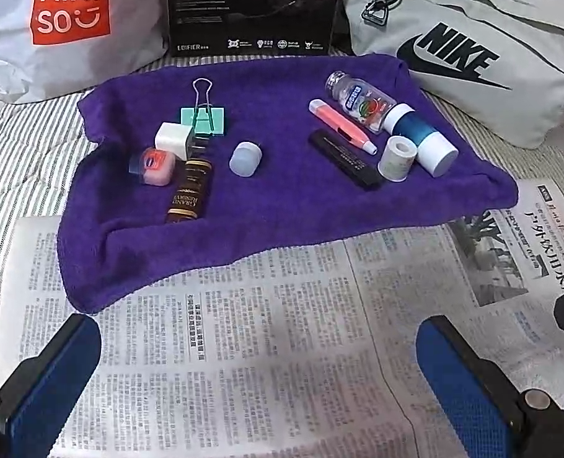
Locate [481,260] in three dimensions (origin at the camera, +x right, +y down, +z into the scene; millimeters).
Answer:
(173, 29, 297)

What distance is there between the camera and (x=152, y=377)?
0.22 meters

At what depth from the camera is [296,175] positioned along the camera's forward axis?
0.33 meters

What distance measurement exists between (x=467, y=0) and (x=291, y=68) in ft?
0.78

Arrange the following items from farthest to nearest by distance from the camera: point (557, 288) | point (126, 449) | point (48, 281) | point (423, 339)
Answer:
point (557, 288) > point (48, 281) > point (126, 449) > point (423, 339)

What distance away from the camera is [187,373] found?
0.22 metres

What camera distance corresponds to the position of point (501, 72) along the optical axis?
13.90 inches

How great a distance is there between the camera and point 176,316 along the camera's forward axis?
0.25 meters

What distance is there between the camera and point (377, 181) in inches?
12.55

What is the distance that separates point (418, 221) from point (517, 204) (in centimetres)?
13.2

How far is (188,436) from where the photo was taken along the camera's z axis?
0.645 ft

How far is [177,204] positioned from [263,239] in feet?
0.23

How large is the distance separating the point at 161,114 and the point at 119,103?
0.147 ft

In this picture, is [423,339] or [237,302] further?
[237,302]

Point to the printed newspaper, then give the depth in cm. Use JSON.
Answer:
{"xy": [239, 400], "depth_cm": 21.5}

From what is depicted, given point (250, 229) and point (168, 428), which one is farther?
point (250, 229)

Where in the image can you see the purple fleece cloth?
(284,207)

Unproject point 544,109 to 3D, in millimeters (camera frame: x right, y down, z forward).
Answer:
(307, -132, 348)

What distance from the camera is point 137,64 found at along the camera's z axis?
40.5cm
